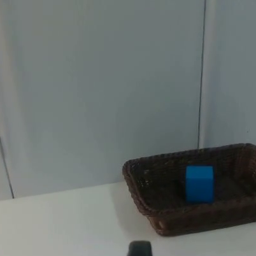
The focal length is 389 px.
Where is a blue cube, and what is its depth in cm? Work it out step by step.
Position in the image: (200, 183)
Edge pixels: (185, 184), (214, 184)
Apparent size = 214 - 185 = 29 px
Physical size ≈ 5.1 cm
Depth = focal length · physical size / apparent size = 389 · 5.1 / 29 = 68.4 cm
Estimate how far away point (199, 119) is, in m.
0.801
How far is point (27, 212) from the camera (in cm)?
75.7
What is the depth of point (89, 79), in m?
0.708
